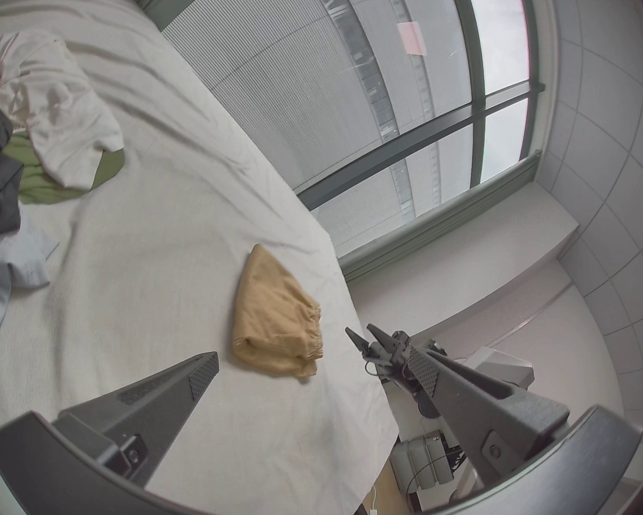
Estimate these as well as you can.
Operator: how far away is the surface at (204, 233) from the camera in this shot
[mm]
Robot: The camera is 341 mm from the surface at (204, 233).
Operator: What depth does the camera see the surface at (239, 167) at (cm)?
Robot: Maybe 61.9 cm.
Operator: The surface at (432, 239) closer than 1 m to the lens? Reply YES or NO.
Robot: NO.
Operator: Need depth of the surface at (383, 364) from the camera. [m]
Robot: Depth: 0.385 m.
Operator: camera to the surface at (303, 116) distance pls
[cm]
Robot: Approximately 103.4 cm.
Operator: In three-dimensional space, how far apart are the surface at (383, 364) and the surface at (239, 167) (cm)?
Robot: ~69.5 cm
